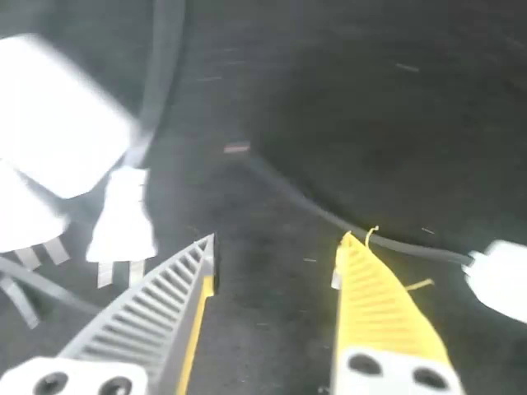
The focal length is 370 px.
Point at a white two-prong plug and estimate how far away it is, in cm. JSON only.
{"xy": [123, 227], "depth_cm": 15.7}
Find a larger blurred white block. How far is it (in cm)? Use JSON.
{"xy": [58, 114], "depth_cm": 13.9}
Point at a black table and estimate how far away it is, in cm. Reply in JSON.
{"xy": [370, 123], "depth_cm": 14.5}
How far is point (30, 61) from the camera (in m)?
0.130
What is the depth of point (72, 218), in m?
0.160
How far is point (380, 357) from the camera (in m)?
0.073
